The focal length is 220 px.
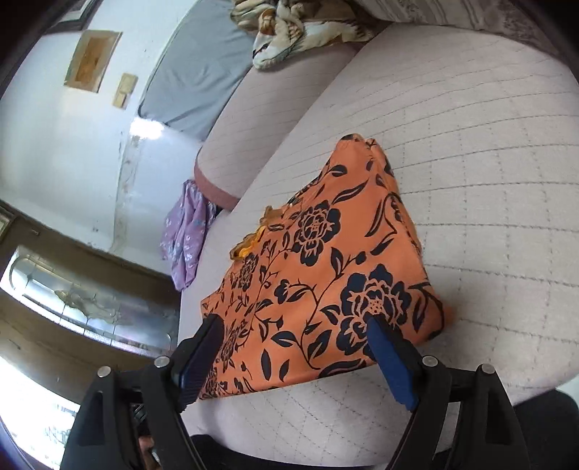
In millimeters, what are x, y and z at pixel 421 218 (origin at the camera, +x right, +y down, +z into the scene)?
(105, -28, 160)

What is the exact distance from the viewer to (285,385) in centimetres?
19.5

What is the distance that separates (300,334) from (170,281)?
1.430m

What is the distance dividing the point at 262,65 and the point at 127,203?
104.4cm

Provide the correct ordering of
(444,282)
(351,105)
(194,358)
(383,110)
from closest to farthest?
(194,358), (444,282), (383,110), (351,105)

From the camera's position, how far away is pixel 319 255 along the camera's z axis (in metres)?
0.220

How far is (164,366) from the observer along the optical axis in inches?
2.54

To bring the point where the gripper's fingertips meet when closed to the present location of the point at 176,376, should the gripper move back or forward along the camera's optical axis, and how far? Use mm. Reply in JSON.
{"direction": "back", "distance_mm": 66}

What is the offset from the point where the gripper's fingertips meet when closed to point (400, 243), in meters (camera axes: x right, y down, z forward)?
(0.074, -0.043, 0.014)

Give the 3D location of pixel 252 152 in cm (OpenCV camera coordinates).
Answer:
(-12.5, -30.9, 62.5)

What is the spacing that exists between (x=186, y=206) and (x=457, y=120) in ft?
2.888

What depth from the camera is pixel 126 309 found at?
3.420 ft

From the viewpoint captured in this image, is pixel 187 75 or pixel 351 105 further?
pixel 187 75

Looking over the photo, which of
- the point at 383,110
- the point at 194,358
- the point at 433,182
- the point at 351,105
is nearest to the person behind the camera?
the point at 194,358

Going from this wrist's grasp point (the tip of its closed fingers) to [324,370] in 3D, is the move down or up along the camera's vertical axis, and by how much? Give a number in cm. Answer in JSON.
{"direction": "down", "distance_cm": 5.8}

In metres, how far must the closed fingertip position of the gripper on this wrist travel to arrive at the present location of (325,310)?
0.064

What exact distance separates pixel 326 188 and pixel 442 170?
0.134m

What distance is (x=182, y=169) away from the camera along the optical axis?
921 millimetres

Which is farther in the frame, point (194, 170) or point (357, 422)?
point (194, 170)

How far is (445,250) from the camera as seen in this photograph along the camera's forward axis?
136mm

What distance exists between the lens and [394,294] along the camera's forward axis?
5.48 inches

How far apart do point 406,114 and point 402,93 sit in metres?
0.055

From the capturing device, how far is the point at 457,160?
140 millimetres

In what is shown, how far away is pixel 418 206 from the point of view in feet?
0.546

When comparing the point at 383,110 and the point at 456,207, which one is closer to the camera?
the point at 456,207

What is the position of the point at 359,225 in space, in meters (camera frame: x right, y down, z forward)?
(0.057, -0.025, 0.187)

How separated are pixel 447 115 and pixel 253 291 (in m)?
0.336
